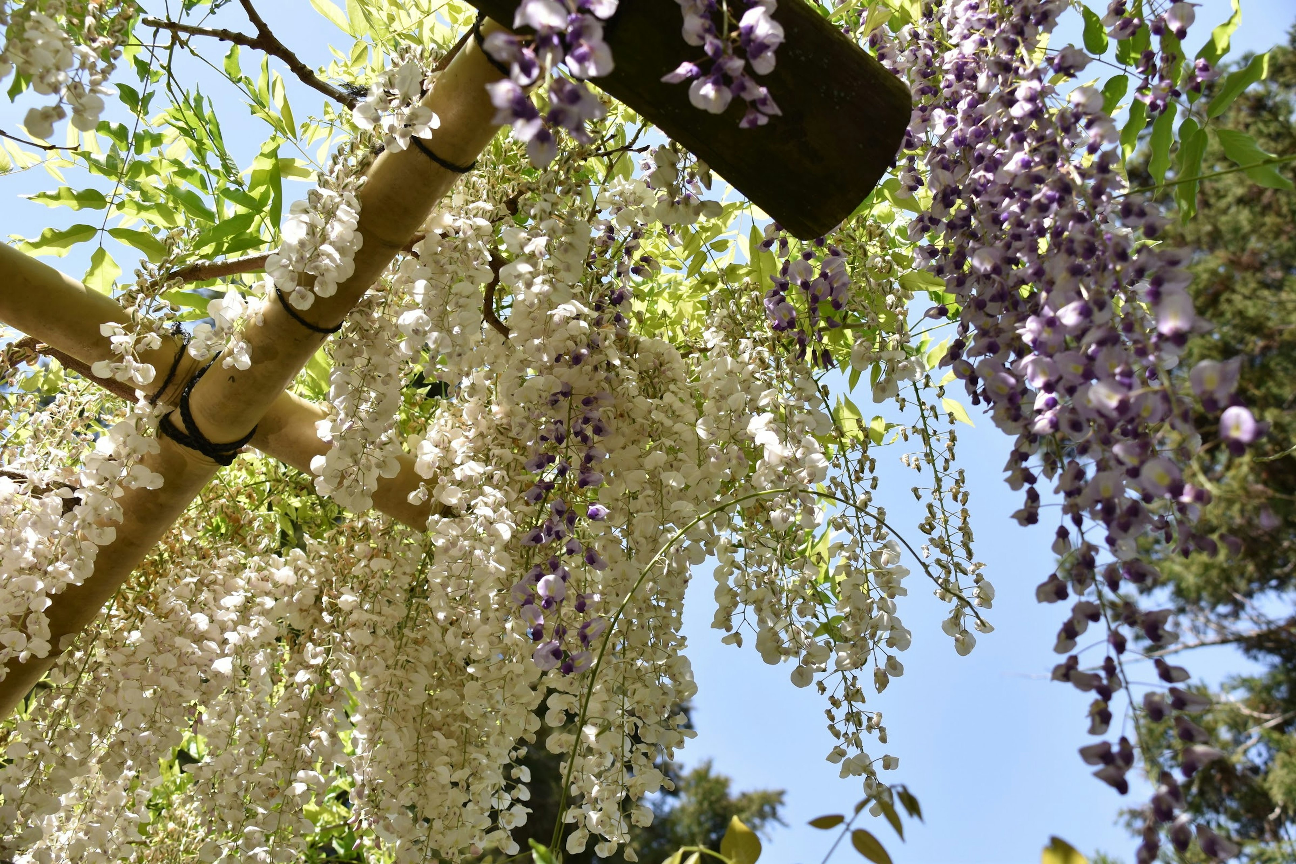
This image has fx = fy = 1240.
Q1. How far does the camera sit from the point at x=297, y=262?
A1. 877 mm

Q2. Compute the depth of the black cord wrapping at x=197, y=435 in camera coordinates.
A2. 1052 mm

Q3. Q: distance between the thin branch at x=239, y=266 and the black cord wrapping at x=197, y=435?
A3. 189 mm

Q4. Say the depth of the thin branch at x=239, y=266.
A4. 1155 mm

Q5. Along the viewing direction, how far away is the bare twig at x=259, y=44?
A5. 1050 mm

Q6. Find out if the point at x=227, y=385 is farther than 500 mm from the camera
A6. yes

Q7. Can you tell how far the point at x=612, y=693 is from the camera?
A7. 992 mm

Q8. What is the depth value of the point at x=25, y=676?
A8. 1082 mm

